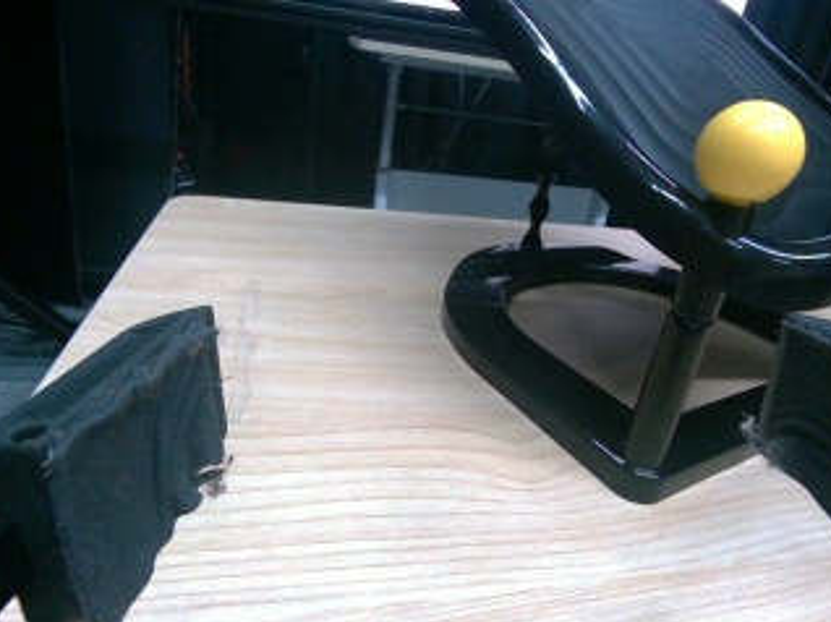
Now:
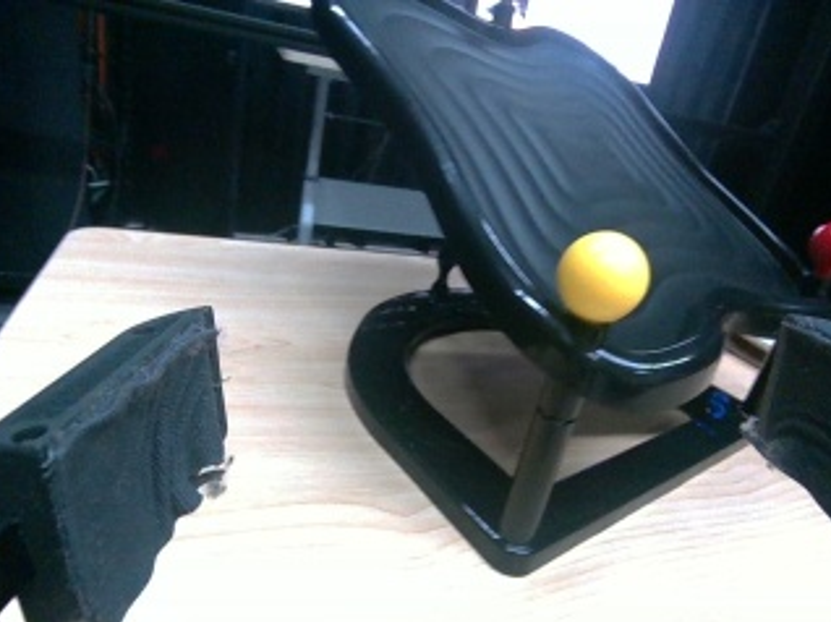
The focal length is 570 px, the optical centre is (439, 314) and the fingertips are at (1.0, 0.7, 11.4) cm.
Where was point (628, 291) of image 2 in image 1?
[779, 162]
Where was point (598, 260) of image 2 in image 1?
[743, 130]
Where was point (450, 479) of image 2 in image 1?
[565, 408]
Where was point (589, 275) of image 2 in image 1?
[734, 147]
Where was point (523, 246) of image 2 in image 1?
[646, 150]
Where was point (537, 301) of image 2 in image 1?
[673, 194]
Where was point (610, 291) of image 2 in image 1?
[758, 163]
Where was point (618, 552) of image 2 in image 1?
[753, 487]
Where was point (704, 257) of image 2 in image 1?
out of view
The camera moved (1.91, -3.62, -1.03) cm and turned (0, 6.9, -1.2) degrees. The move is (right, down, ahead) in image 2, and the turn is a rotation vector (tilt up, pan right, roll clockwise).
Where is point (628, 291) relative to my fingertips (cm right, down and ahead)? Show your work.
In image 1: (779, 162)
Lens distortion: small
Without the rotation = (779, 162) rotated by (0, -6.9, 1.2) degrees = (695, 177)
Parallax in y = 177 - 291 = -114 px
Pixels from centre = 177 - 314 = -137 px
Depth = (focal length × move down - pixels from centre × move ahead) / parallax = (570 × (-3.62) - (-137) × (-1.03)) / (-114) = (-2063.4 - 141.11) / (-114) = -2204.51 / (-114) = 19.3 cm
Right of the camera = (x - centre x) × depth / focal length = (628 - 439) × 19.3 / 570 = 6.4 cm
Down from the camera = (y - centre y) × depth / focal length = (291 - 314) × 19.3 / 570 = -0.8 cm
Offset = (right, down, depth) - fingertips = (6.4, -0.8, 19.3) - (1.0, 0.7, 11.4) = (5.4, -1.5, 7.9) cm
Between the fingers? no
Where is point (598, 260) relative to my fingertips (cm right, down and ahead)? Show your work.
In image 1: (743, 130)
Lens distortion: small
Without the rotation = (743, 130) rotated by (0, -6.9, 1.2) degrees = (663, 145)
Parallax in y = 145 - 260 = -115 px
Pixels from centre = 145 - 314 = -169 px
Depth = (focal length × move down - pixels from centre × move ahead) / parallax = (570 × (-3.62) - (-169) × (-1.03)) / (-115) = (-2063.4 - 174.07) / (-115) = -2237.47 / (-115) = 19.5 cm
Right of the camera = (x - centre x) × depth / focal length = (598 - 439) × 19.5 / 570 = 5.4 cm
Down from the camera = (y - centre y) × depth / focal length = (260 - 314) × 19.5 / 570 = -1.8 cm
Offset = (right, down, depth) - fingertips = (5.4, -1.8, 19.5) - (1.0, 0.7, 11.4) = (4.4, -2.5, 8.1) cm
Between the fingers? no
